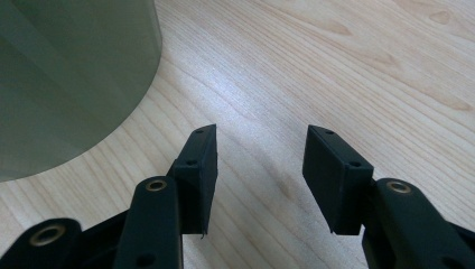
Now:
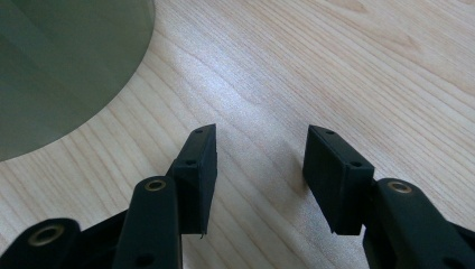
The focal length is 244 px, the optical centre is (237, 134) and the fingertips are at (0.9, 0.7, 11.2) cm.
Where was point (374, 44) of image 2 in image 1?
[358, 62]
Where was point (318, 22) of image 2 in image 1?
[307, 45]
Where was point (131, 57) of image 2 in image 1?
[142, 82]
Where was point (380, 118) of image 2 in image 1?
[364, 129]
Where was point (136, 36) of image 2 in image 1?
[145, 63]
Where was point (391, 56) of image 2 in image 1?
[374, 73]
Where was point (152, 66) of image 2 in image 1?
[160, 89]
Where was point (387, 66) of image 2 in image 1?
[370, 82]
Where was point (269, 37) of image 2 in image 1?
[263, 60]
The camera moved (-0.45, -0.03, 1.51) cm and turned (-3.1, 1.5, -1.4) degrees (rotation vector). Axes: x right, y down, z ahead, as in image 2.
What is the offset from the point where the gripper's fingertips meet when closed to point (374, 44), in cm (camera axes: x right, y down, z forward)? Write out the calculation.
In image 1: (358, 62)
Lens distortion: small
With the camera's turn undone = (358, 62) rotated by (3.1, -1.5, 1.4) degrees = (354, 51)
Shift in x = 354 - 374 = -20 px
Pixels from centre = 354 - 237 = 117 px
Depth = (focal length * move right - pixels from centre * move ahead) / shift = (244 * (-0.45) - 117 * 1.51) / (-20) = (-109.8 - 176.67) / (-20) = -286.47 / (-20) = 14.3 cm
Right of the camera = (x - centre x) * depth / focal length = (374 - 237) * 14.3 / 244 = 8.0 cm
Down from the camera = (y - centre y) * depth / focal length = (44 - 134) * 14.3 / 244 = -5.3 cm
Offset = (right, down, depth) - fingertips = (8.0, -5.3, 14.3) - (0.9, 0.7, 11.2) = (7.1, -6.0, 3.1) cm
Between the fingers? no
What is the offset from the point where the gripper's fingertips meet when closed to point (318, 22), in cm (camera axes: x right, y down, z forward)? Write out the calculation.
In image 1: (307, 45)
Lens distortion: small
With the camera's turn undone = (307, 45) rotated by (3.1, -1.5, 1.4) degrees = (304, 32)
Shift in x = 304 - 318 = -14 px
Pixels from centre = 304 - 237 = 67 px
Depth = (focal length * move right - pixels from centre * move ahead) / shift = (244 * (-0.45) - 67 * 1.51) / (-14) = (-109.8 - 101.17) / (-14) = -210.97 / (-14) = 15.1 cm
Right of the camera = (x - centre x) * depth / focal length = (318 - 237) * 15.1 / 244 = 5.0 cm
Down from the camera = (y - centre y) * depth / focal length = (22 - 134) * 15.1 / 244 = -6.9 cm
Offset = (right, down, depth) - fingertips = (5.0, -6.9, 15.1) - (0.9, 0.7, 11.2) = (4.1, -7.6, 3.9) cm
Between the fingers? no
